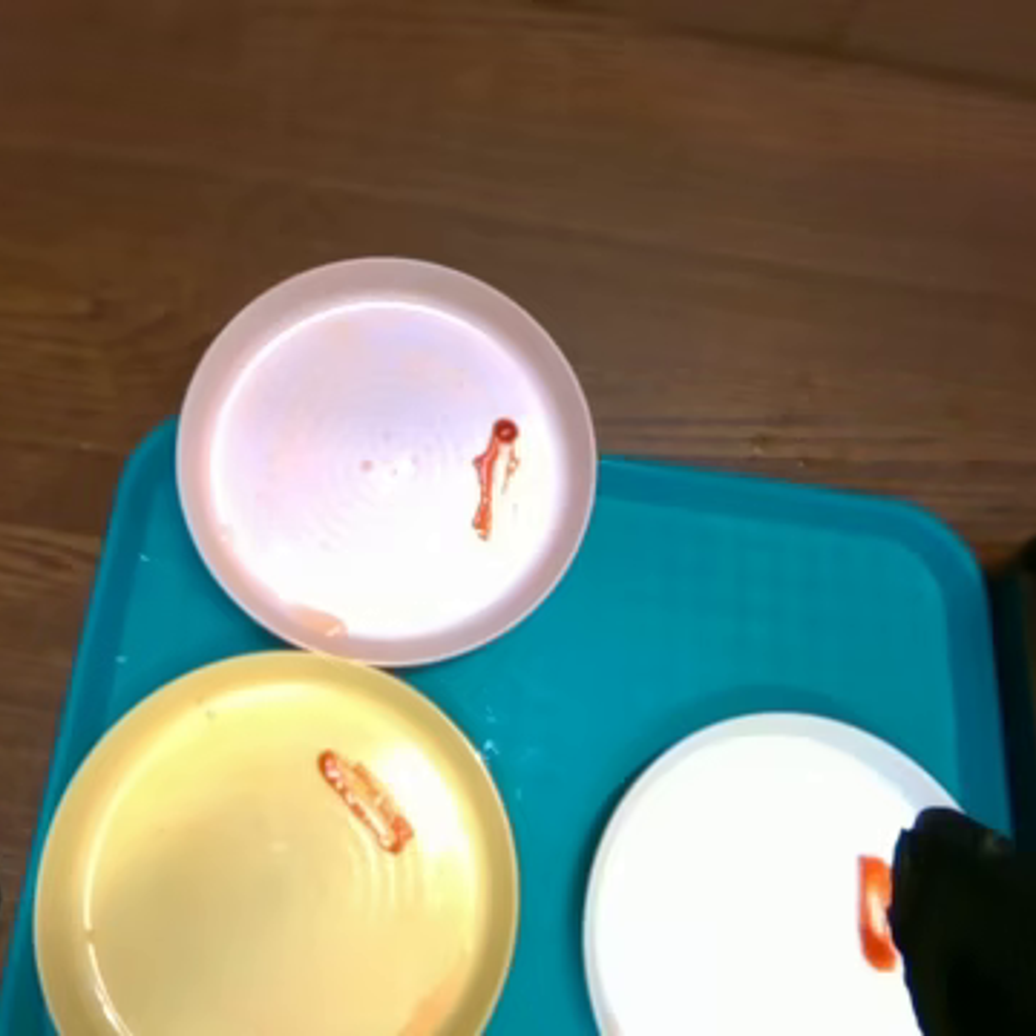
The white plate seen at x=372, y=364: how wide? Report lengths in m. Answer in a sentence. The real-world width of the white plate seen at x=372, y=364 is close to 0.185 meters.
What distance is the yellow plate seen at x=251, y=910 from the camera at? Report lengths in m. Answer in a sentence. The distance between the lens and the yellow plate seen at x=251, y=910 is 0.375 meters.
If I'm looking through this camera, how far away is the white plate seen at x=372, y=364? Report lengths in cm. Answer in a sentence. From where the picture was taken, the white plate seen at x=372, y=364 is about 43.5 centimeters away.
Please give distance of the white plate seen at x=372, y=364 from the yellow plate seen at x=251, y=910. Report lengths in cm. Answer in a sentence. distance from the white plate seen at x=372, y=364 to the yellow plate seen at x=251, y=910 is roughly 24.2 centimeters
